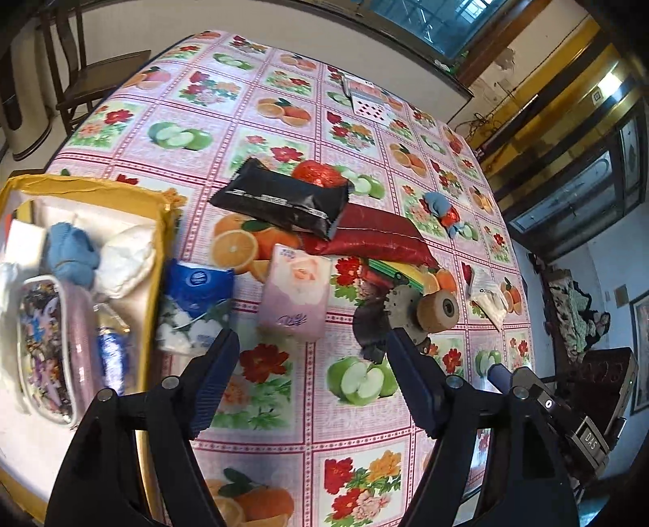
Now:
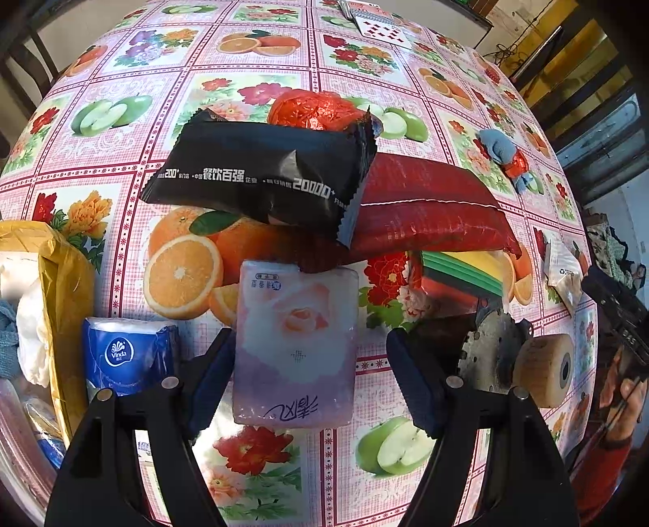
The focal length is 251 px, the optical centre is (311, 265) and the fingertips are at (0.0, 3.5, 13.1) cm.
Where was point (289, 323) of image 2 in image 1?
[296, 275]
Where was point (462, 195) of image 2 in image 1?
[397, 230]
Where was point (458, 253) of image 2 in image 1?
[392, 263]
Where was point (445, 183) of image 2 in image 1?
[388, 223]
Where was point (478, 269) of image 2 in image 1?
[407, 275]
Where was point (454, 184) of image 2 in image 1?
[393, 224]
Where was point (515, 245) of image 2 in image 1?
[432, 263]
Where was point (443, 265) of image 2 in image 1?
[382, 268]
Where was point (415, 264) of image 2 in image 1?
[365, 266]
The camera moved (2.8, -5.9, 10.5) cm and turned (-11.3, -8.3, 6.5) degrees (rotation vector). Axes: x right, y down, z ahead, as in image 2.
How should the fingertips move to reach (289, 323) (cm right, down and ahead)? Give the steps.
In image 1: (296, 275)
Lens distortion: small
Corrected for the turn = (296, 275) rotated by (11.3, 8.3, -6.5) degrees = (331, 225)
Shift in y = 225 − 323 = -98 px
Pixels from centre = 225 − 265 = -40 px
Depth = (focal length × move down − pixels from centre × move ahead) / shift = (251 × (-5.9) − (-40) × 10.5) / (-98) = (-1480.9 − (-420)) / (-98) = -1060.9 / (-98) = 10.8 cm
Right of the camera = (x − centre x) × depth / focal length = (289 − 311) × 10.8 / 251 = -0.9 cm
Down from the camera = (y − centre y) × depth / focal length = (323 − 265) × 10.8 / 251 = 2.5 cm
Offset = (right, down, depth) − fingertips = (-0.9, 2.5, 10.8) − (0.0, 3.5, 13.1) = (-0.9, -1.0, -2.3) cm
Is that point where the fingertips would close? maybe
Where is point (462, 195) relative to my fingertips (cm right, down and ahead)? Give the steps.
In image 1: (397, 230)
Lens distortion: too large to triangulate
Depth ≈ 13.8 cm
Right of the camera ≈ 9.9 cm
Down from the camera ≈ -4.6 cm
Offset = (right, down, depth) − fingertips = (9.9, -4.6, 13.8) − (0.0, 3.5, 13.1) = (9.9, -8.1, 0.7) cm
Is that point where the fingertips would close? no
